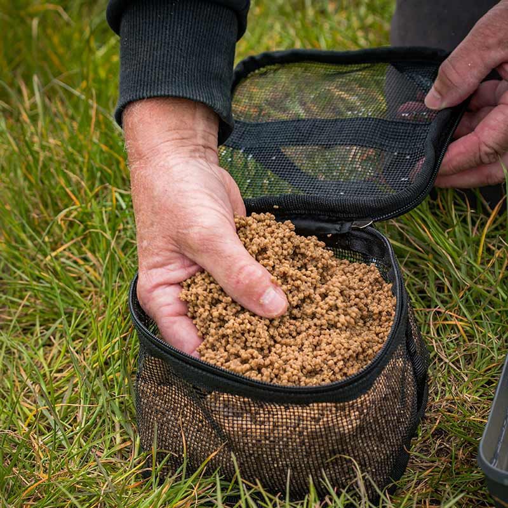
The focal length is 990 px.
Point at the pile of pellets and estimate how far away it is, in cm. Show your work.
Position in the image: (310, 320)
Opposite edges: (188, 307), (392, 316)
Apparent span = √((392 − 188)² + (316 − 307)²) = 204 px
Real span ≈ 11.4 cm
Distance from the camera = focal length × real span / apparent span = 990 × 11.4 / 204 = 55.3 cm
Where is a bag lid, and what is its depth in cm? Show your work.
Position in the image: (336, 131)
Opposite edges: (221, 147), (458, 122)
Apparent span = √((458 − 221)² + (147 − 122)²) = 238 px
Real span ≈ 16.5 cm
Distance from the camera = focal length × real span / apparent span = 990 × 16.5 / 238 = 68.6 cm
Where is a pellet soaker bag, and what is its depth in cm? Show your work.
Position in the image: (326, 274)
Opposite edges: (260, 480), (364, 51)
Apparent span = √((364 − 260)² + (480 − 51)²) = 441 px
Real span ≈ 24.9 cm
Distance from the camera = focal length × real span / apparent span = 990 × 24.9 / 441 = 55.9 cm
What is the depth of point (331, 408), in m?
0.498
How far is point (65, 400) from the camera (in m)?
0.609
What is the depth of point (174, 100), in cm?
59.7
